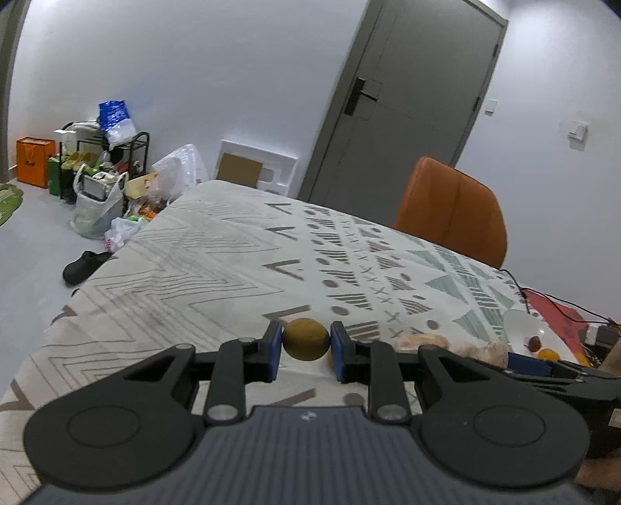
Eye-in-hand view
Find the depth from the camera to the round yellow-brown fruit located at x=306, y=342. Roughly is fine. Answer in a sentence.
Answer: That's 130 mm.
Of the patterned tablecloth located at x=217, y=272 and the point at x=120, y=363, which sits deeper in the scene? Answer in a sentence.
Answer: That would be the patterned tablecloth located at x=217, y=272.
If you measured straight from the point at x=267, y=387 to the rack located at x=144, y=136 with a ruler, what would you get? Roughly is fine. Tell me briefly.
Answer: 1751 mm or so.
